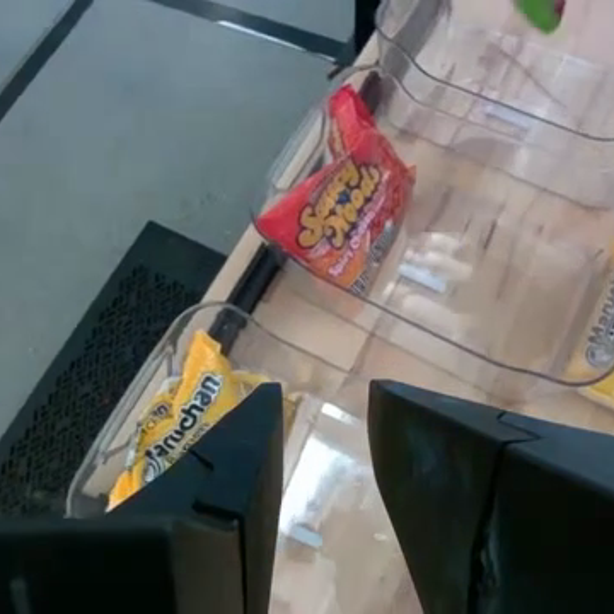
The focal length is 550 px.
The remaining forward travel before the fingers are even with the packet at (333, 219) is thirty-two centimetres.
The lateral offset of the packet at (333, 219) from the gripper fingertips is three centimetres right.
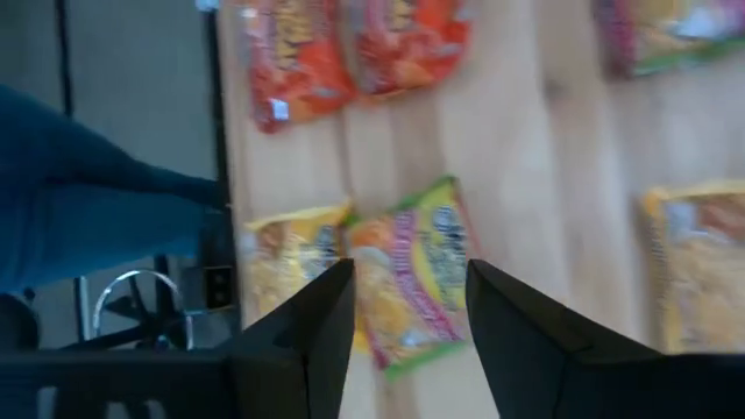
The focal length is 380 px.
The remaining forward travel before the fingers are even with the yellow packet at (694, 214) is thirteen centimetres.
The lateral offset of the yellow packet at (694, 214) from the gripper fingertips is twenty centimetres right.
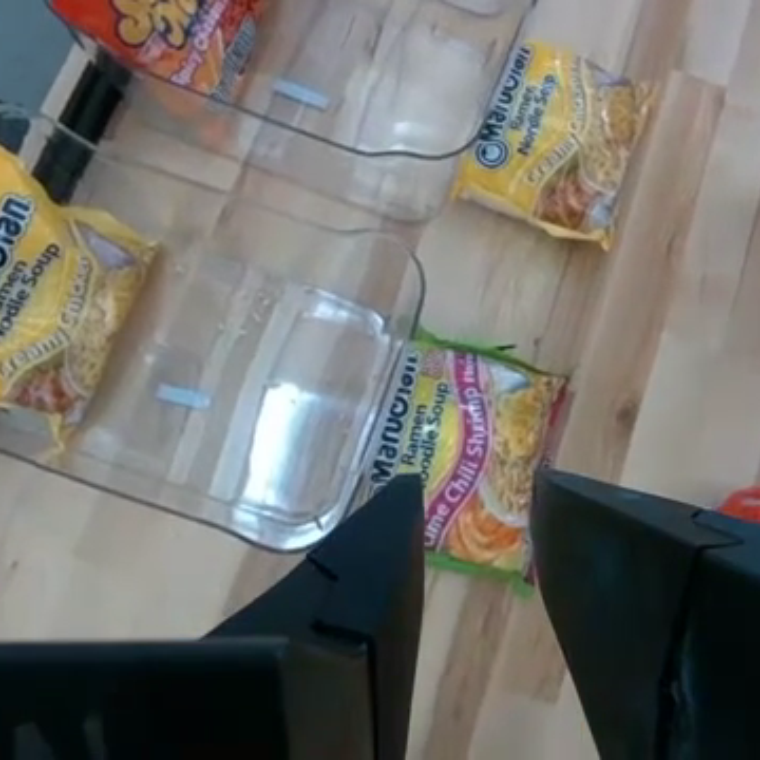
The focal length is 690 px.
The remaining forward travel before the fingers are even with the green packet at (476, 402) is twenty-nine centimetres.
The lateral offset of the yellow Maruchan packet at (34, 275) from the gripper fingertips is twenty-one centimetres left.
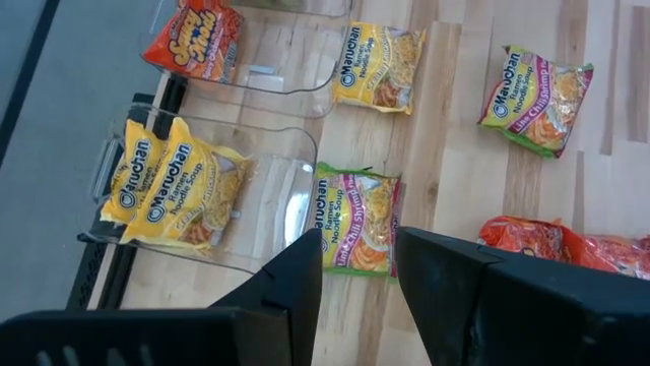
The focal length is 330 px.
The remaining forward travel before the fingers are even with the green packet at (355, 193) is thirty centimetres.
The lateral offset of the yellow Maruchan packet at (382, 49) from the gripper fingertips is six centimetres right.
